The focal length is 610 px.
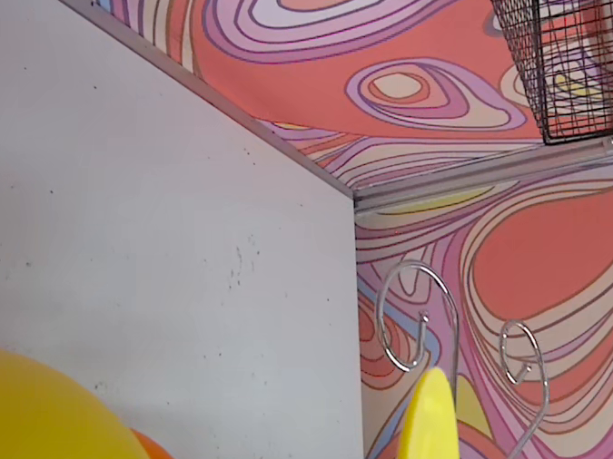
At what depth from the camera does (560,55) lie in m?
0.67

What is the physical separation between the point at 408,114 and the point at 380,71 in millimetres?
115

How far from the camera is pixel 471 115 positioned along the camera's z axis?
0.83 metres

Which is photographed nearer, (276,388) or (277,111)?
(276,388)

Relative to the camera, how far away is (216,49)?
0.69 metres

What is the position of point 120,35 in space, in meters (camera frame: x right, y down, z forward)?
(-0.182, -0.182, 0.628)

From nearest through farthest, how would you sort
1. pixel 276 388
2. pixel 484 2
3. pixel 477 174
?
pixel 484 2 < pixel 276 388 < pixel 477 174

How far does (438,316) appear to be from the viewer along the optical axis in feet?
3.13

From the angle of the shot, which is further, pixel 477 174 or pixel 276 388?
pixel 477 174

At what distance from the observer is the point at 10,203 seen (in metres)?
0.48

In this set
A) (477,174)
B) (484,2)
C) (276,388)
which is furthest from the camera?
(477,174)

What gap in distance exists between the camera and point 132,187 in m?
0.59

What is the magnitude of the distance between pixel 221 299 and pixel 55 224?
20.7cm

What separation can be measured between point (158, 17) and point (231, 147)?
162mm

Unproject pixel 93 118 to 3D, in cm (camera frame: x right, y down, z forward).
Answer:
(-18.5, -9.4, 56.6)

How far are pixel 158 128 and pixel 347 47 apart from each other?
8.93 inches

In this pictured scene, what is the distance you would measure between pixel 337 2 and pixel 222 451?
0.45 meters

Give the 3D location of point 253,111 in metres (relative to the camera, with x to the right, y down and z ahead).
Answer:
(-0.064, -0.147, 0.808)

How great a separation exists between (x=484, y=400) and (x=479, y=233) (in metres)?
0.24

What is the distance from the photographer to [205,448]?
61.9 cm

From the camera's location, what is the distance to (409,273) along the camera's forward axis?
1.00 m

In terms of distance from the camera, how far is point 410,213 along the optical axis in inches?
40.63
